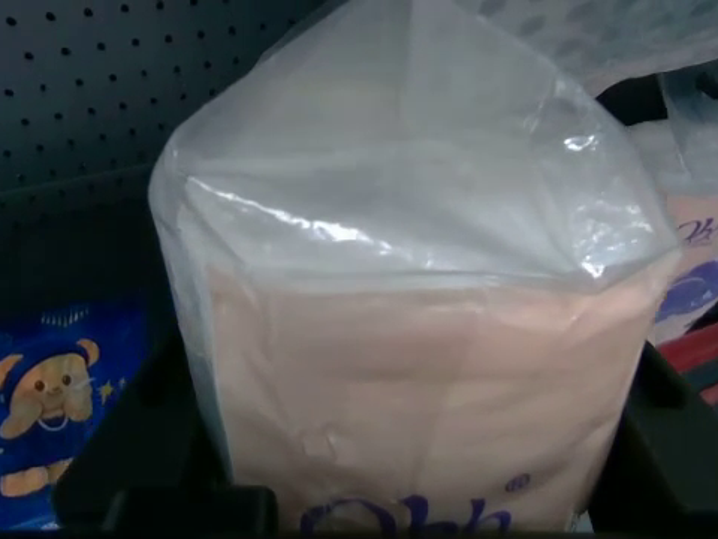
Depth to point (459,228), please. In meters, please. Looks like 0.070 meters.
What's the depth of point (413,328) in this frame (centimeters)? Roughly 6.6 centimeters from the viewpoint.
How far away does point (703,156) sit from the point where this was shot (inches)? About 10.5 inches.
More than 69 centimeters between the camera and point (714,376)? yep
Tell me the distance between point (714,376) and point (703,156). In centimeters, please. Close to 84.4 centimeters.
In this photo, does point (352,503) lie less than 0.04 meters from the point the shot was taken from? nope
